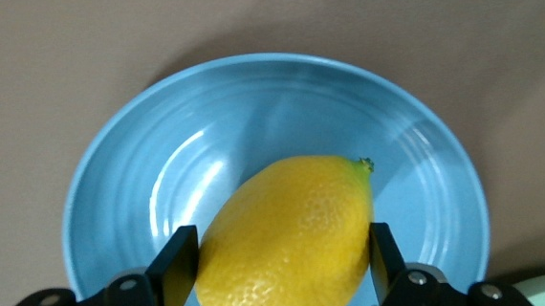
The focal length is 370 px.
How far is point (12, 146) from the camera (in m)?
0.181
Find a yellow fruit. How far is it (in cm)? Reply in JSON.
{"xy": [283, 249], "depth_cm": 13.6}
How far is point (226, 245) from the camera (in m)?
0.143
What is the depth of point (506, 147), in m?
0.186
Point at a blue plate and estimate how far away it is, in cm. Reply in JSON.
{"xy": [173, 155], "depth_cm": 17.5}
